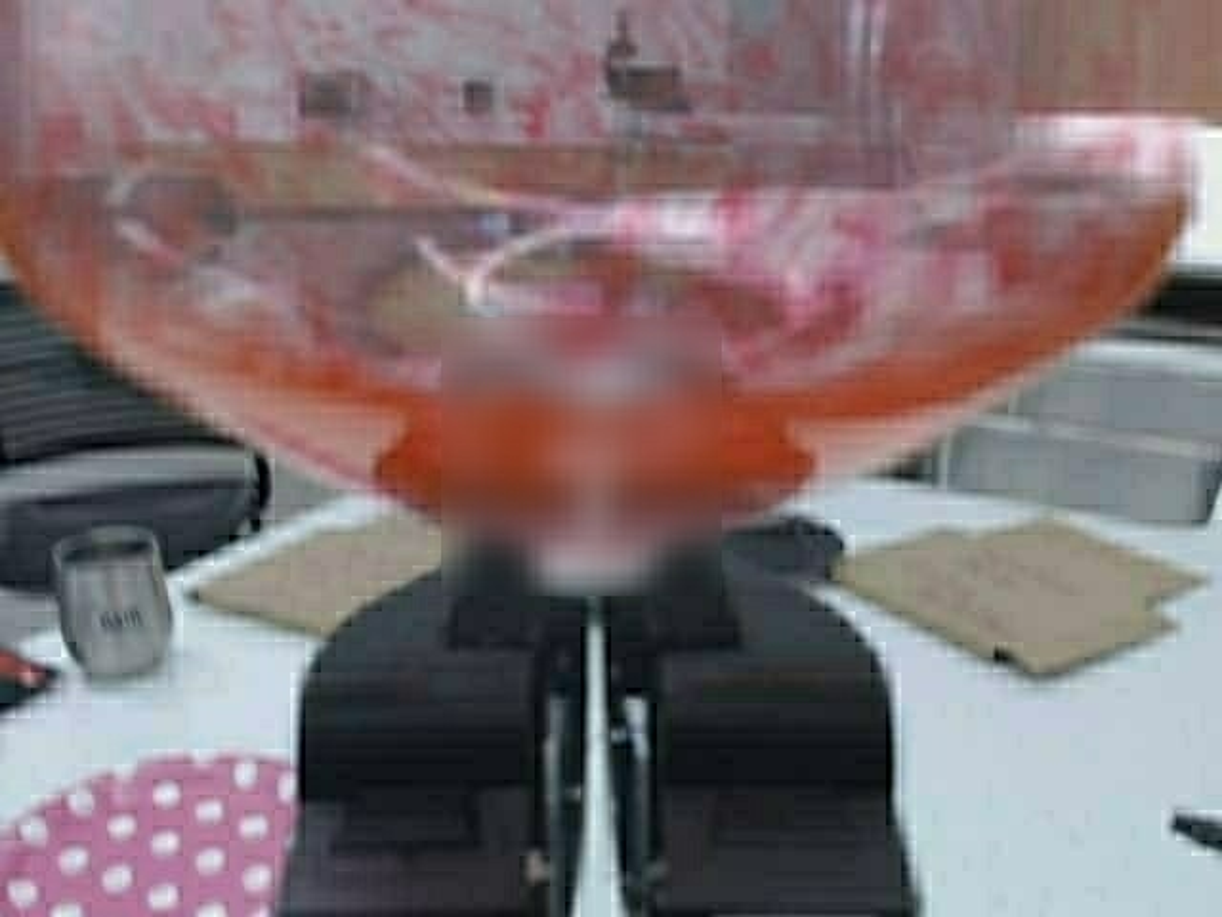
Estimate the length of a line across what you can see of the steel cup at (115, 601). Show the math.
Actual size ≈ 8.1 cm
Opposite edges: (58, 613), (167, 592)
Size in pixels = √((167 − 58)² + (613 − 592)²) = 111 px
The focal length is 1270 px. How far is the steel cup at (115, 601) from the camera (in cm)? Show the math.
Distance from the camera = focal length × actual size ÷ size in pixels = 1270 × 8.1 ÷ 111 = 92.7 cm
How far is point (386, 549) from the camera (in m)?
1.205
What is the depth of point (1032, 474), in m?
1.573
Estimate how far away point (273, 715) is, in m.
0.937
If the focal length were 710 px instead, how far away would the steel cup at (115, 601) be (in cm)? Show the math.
Distance from the camera = focal length × actual size ÷ size in pixels = 710 × 8.1 ÷ 111 = 51.8 cm
